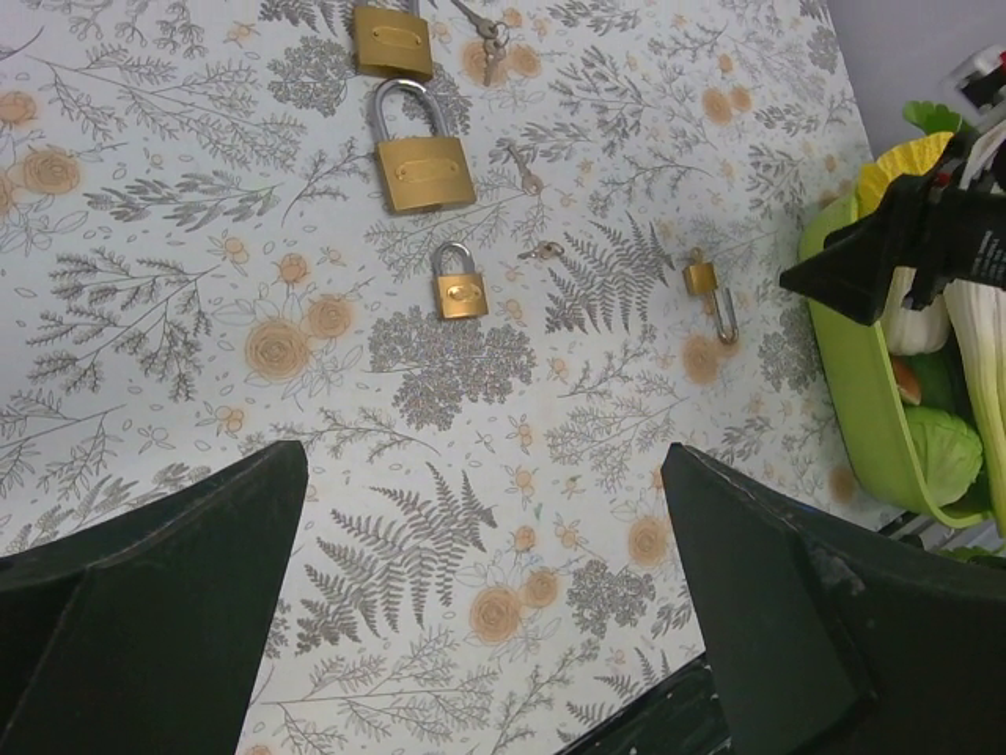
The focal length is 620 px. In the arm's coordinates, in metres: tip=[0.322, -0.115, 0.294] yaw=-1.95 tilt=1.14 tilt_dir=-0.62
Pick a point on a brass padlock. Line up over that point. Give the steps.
Brass padlock: pixel (459, 291)
Going straight down, the gripper lands at: (288, 486)
Gap right in the image ≈ 0.107 m
Gap up in the image ≈ 0.140 m
Image right, in the arm's axes = (cos(yaw), sin(yaw)) = (cos(-1.95), sin(-1.95)) = (-0.370, -0.929)
Image up, in the arm's axes = (-sin(yaw), cos(yaw)) = (0.929, -0.370)
Move = gap right × image right + gap up × image up = 0.107 × (-0.370, -0.929) + 0.140 × (0.929, -0.370) = (0.090, -0.151) m
Goal = tip + move = (0.322, -0.115) + (0.090, -0.151) = (0.412, -0.266) m
Length of the move = √(0.090² + (-0.151)²) = 0.176 m
Lined up before moving (within 0.02 m)? 0.176 ≥ 0.02, so no
